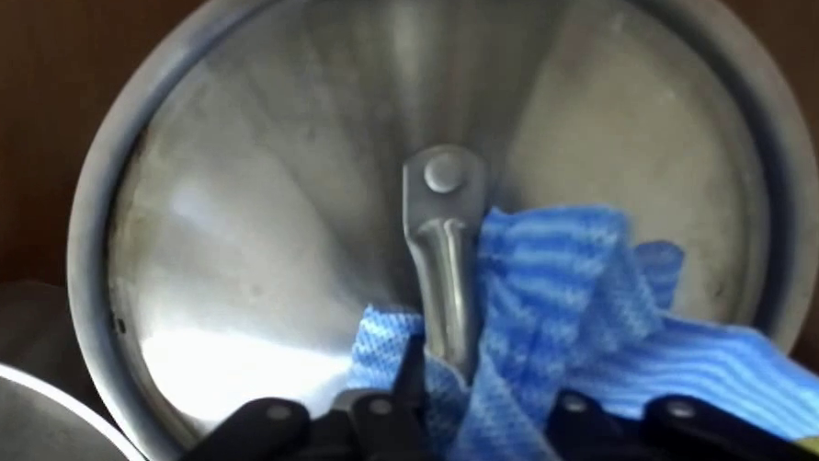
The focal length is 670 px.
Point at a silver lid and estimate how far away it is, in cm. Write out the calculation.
Pixel: (279, 268)
Opposite edges: (68, 243), (798, 108)
Span in the image = sqrt((798 - 68)^2 + (243 - 108)^2) = 742 px
True span: about 18.6 cm
Depth = focal length * true span / span in the image = 670 * 18.6 / 742 = 16.8 cm
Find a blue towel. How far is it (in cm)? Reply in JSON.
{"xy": [544, 277], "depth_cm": 14.9}
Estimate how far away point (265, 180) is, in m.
0.17
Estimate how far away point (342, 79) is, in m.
0.16
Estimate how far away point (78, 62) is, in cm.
24.7
